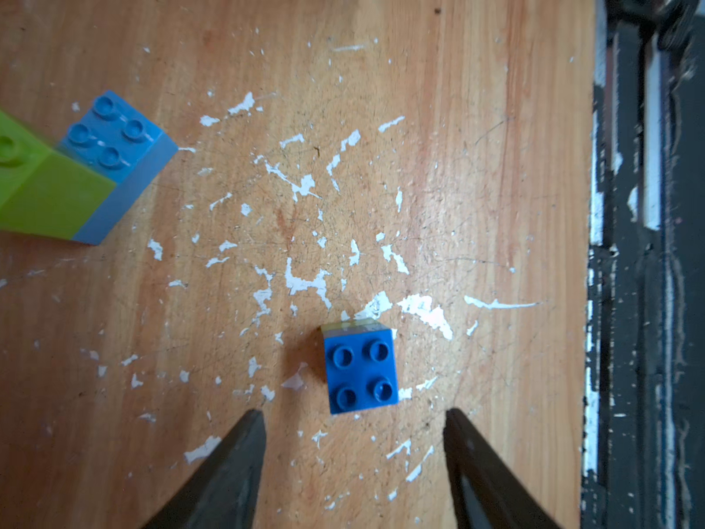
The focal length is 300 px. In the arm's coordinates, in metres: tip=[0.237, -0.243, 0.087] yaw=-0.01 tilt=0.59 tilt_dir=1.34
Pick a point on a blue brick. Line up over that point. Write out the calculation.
Blue brick: at (359, 368)
Where the gripper would land: (341, 389)
Offset right in the image ≈ 0.009 m
Offset up in the image ≈ 0.008 m
Image right, in the arm's axes = (cos(yaw), sin(yaw)) = (cos(-0.01), sin(-0.01)) = (1.000, -0.010)
Image up, in the arm's axes = (-sin(yaw), cos(yaw)) = (0.010, 1.000)
Move = offset right * image right + offset up * image up = 0.009 * (1.000, -0.010) + 0.008 * (0.010, 1.000) = (0.009, 0.008) m
Target = tip + move = (0.237, -0.243) + (0.009, 0.008) = (0.246, -0.235) m
Length of the move = sqrt(0.009^2 + 0.008^2) = 0.012 m
Lined up to begin with (within 0.02 m)? 0.012 < 0.02, so yes
